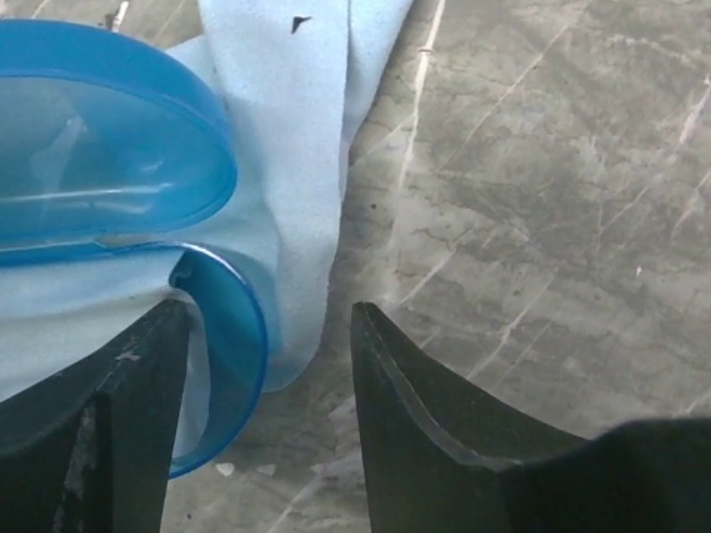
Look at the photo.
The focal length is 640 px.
closer one? pixel (147, 131) / pixel (680, 175)
Pixel (147, 131).
Pixel (160, 19) is how far from the camera? Give it in inches.
Approx. 6.0 inches.
Between pixel (616, 89) and pixel (294, 197), which is further from where the shot was taken?
Pixel (616, 89).
How far into the scene is pixel (485, 375), counting from the camera? Give it in inches.
Approx. 6.5 inches.
So how far is pixel (147, 131) from pixel (160, 19)? Give it in inches.
Approx. 1.4 inches.
